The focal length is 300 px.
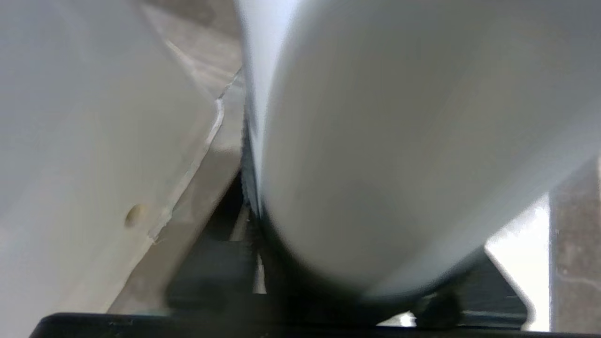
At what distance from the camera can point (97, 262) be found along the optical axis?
0.184m

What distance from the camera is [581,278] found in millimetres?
231

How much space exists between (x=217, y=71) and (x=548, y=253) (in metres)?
0.345

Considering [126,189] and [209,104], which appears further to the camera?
[209,104]

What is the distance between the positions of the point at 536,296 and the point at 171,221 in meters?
0.300

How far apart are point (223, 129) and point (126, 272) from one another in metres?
0.137

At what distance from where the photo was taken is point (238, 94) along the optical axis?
29.3 centimetres

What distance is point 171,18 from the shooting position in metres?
0.322

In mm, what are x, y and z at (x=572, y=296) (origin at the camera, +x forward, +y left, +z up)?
(231, -208, -99)

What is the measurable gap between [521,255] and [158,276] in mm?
297

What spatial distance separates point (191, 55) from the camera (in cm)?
30.4

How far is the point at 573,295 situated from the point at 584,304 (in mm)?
11

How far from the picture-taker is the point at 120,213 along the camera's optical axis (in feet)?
0.620

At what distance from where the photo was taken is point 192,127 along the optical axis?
23.5 cm

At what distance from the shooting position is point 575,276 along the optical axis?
23.6 centimetres

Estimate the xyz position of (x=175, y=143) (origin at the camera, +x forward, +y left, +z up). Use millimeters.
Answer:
(219, 92, 18)

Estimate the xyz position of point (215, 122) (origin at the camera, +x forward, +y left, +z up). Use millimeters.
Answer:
(273, 78, 42)

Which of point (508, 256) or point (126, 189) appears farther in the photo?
point (508, 256)

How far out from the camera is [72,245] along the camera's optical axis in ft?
0.537

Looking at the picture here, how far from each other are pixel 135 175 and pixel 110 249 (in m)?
0.050
